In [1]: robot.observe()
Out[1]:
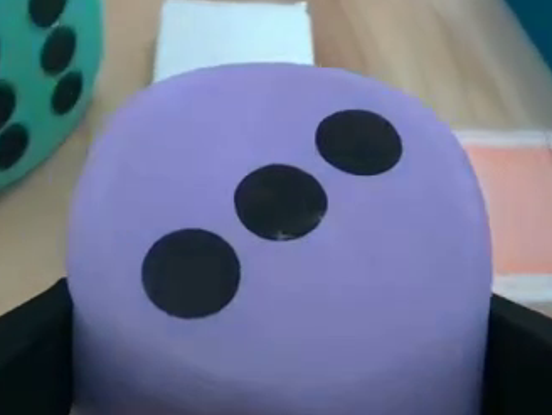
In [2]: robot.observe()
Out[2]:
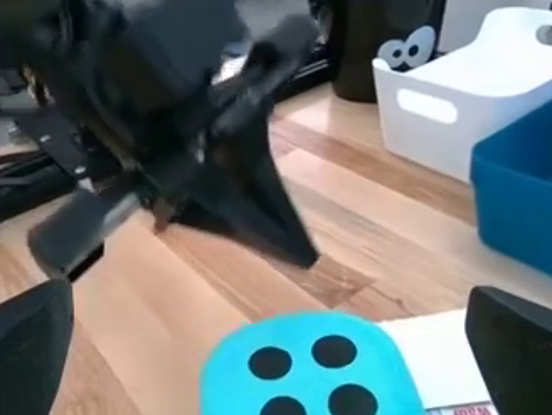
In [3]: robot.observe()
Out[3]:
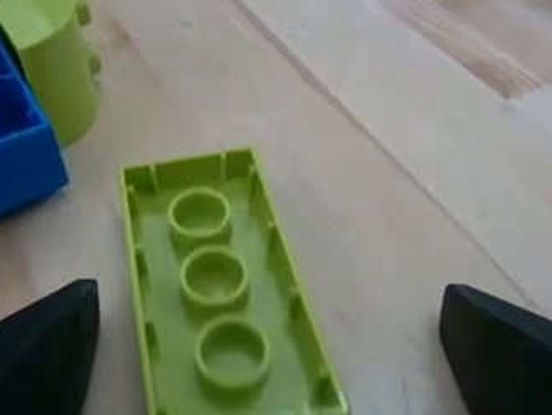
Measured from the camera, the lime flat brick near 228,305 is 104 mm away.
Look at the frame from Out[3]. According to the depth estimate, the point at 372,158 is 143 mm from the camera.
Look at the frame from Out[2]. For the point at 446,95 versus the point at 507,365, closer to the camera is the point at 507,365.
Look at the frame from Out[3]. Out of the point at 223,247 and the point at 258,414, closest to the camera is the point at 258,414.
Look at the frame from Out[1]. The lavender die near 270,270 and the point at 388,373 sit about 23 mm from each other.
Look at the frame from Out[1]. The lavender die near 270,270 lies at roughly 86 mm from the camera.
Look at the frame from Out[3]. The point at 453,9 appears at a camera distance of 195 mm.
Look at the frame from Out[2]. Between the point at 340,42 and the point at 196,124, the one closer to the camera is the point at 196,124.
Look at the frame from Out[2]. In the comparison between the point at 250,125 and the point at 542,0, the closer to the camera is the point at 250,125.
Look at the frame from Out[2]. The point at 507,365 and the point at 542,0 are 4066 mm apart.
